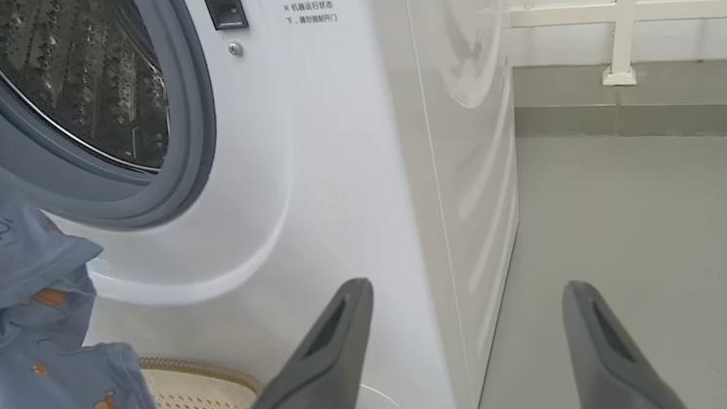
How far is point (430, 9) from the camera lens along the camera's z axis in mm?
313

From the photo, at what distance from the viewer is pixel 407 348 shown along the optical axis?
0.41 metres

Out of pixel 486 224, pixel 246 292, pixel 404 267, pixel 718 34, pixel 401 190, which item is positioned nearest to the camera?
pixel 401 190

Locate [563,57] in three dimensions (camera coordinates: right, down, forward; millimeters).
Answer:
(446, -332, 1030)

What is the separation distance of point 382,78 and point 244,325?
29.7 centimetres

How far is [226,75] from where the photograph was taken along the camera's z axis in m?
0.33

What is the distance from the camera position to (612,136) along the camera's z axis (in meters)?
0.91

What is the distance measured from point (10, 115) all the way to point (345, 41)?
1.387 feet

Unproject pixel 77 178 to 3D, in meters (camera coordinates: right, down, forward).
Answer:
(-0.267, -0.024, 0.509)

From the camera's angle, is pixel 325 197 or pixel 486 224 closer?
pixel 325 197

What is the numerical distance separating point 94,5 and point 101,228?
0.26m

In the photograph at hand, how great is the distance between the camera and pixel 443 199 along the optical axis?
364 mm

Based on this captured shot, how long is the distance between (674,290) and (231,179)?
0.56 m

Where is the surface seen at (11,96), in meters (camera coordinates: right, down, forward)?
(-0.341, -0.106, 0.533)

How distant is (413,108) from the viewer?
0.30m

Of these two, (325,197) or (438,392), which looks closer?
(325,197)

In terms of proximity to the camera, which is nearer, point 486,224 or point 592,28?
point 486,224

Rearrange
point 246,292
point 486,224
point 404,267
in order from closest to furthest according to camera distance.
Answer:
1. point 404,267
2. point 246,292
3. point 486,224

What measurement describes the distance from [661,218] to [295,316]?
0.59 m

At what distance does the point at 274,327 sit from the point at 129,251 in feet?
0.51

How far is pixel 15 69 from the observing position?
1.776 ft

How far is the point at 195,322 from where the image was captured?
0.50 metres

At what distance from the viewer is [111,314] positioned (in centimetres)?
54.4
